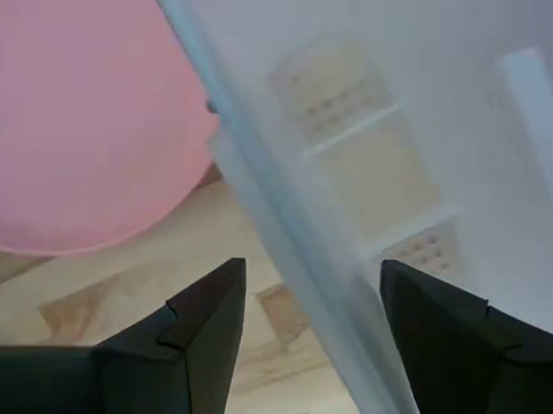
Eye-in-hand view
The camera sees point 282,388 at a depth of 239 millimetres.
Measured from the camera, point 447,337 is 68 millimetres away.
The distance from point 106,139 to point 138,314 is 107 millimetres.
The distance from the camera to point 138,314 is 229 millimetres.
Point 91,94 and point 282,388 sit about 210 millimetres from each other.
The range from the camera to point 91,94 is 200 millimetres.
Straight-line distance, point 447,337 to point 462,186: 164 millimetres.
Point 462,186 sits 211 millimetres from the camera.
